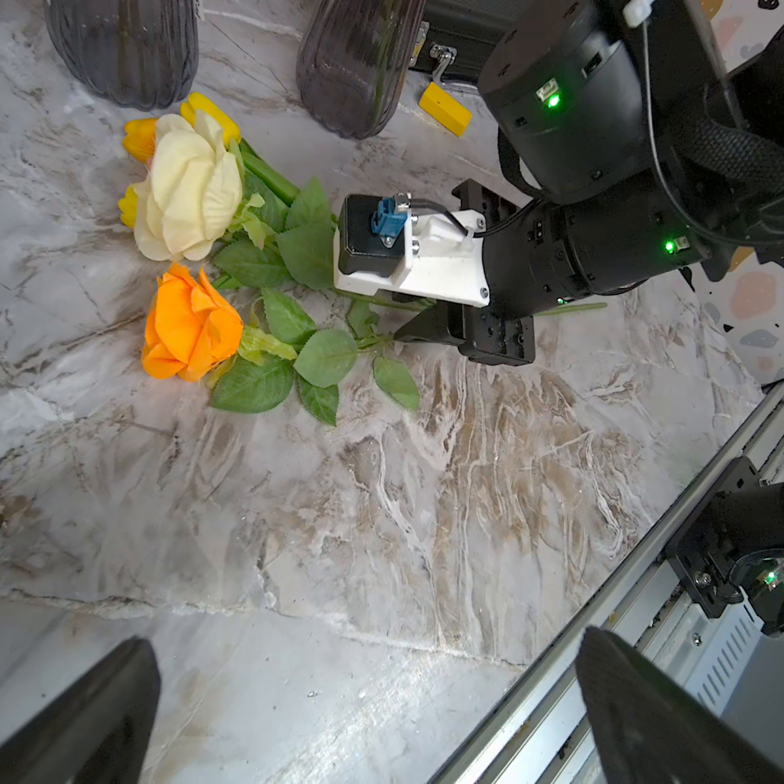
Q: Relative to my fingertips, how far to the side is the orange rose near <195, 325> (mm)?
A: left: 99 millimetres
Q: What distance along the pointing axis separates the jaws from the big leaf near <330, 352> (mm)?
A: 226 millimetres
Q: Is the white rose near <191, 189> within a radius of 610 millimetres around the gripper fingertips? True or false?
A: true
